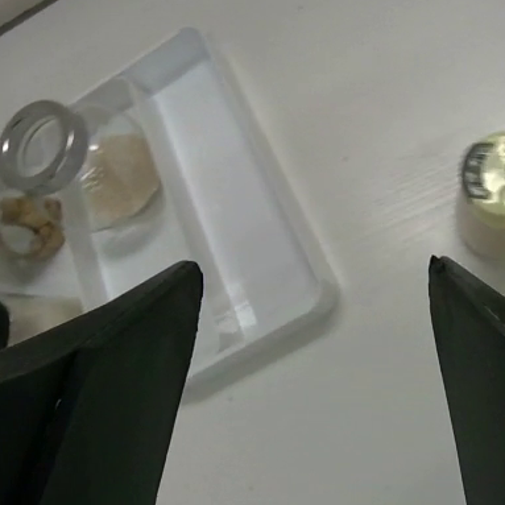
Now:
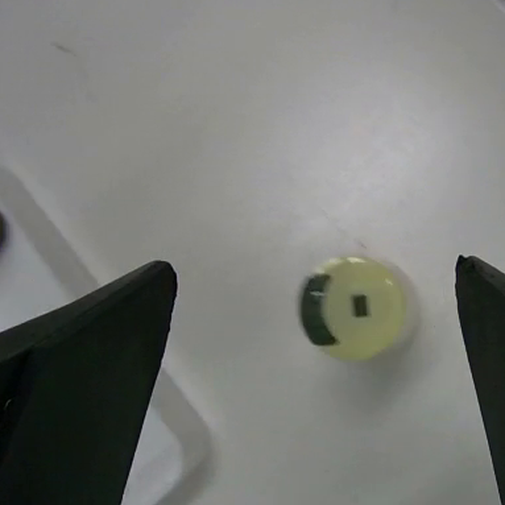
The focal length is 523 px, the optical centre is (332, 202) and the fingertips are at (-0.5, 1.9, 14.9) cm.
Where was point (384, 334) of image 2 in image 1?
out of view
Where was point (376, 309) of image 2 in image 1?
out of view
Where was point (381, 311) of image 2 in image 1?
out of view
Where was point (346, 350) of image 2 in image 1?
[494, 206]
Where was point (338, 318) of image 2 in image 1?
[493, 177]
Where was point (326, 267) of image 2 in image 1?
[491, 137]
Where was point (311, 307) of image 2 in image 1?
[472, 166]
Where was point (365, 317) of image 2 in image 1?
out of view
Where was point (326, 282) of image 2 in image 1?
[490, 147]
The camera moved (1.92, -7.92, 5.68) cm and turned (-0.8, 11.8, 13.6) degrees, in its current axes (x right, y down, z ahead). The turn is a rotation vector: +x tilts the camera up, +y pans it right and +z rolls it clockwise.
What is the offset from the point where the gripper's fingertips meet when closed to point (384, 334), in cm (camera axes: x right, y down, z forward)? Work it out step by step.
Match in image 1: out of view, so can't triangulate
Depth ≈ 22.3 cm
Right of the camera = (x - centre x) * depth / focal length = (384 - 332) * 22.3 / 523 = 2.2 cm
Down from the camera = (y - centre y) * depth / focal length = (334 - 202) * 22.3 / 523 = 5.6 cm
From the fingertips = (right, down, depth) - fingertips = (2.2, 5.6, 22.3) - (-0.5, 1.9, 14.9) = (2.7, 3.7, 7.4) cm
Is that point where the fingertips would close? no
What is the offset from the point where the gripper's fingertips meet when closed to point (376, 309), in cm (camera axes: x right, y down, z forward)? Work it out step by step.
Match in image 1: out of view, so can't triangulate
Depth ≈ 22.5 cm
Right of the camera = (x - centre x) * depth / focal length = (376 - 332) * 22.5 / 523 = 1.9 cm
Down from the camera = (y - centre y) * depth / focal length = (309 - 202) * 22.5 / 523 = 4.6 cm
From the fingertips = (right, down, depth) - fingertips = (1.9, 4.6, 22.5) - (-0.5, 1.9, 14.9) = (2.4, 2.7, 7.6) cm
Is that point where the fingertips would close? no
